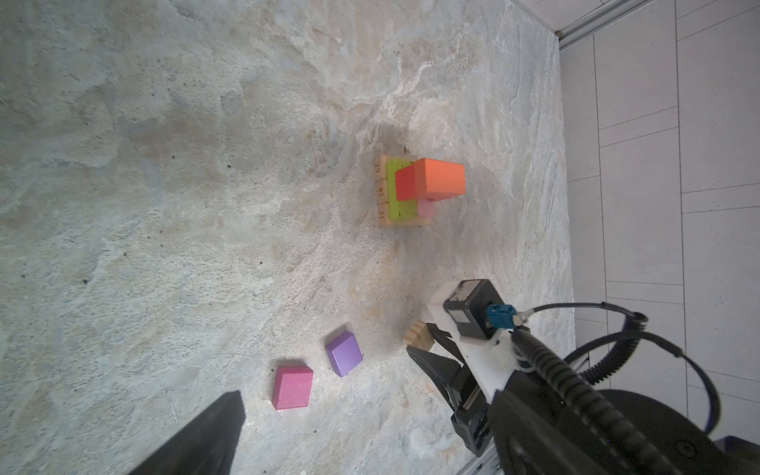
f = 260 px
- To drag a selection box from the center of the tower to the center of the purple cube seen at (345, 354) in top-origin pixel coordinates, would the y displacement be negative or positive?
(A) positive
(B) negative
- A
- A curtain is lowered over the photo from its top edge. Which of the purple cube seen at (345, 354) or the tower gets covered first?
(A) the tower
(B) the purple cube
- A
